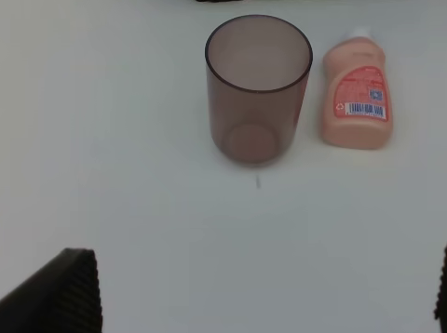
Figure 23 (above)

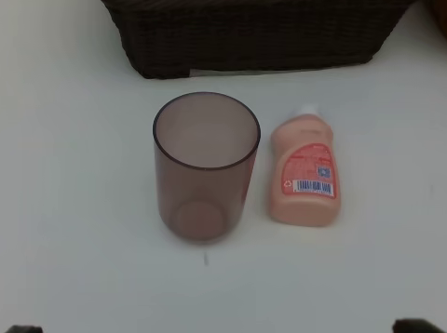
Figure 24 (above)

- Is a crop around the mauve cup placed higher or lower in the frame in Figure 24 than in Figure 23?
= lower
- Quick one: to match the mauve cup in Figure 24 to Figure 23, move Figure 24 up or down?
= up
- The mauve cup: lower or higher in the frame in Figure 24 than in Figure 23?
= lower
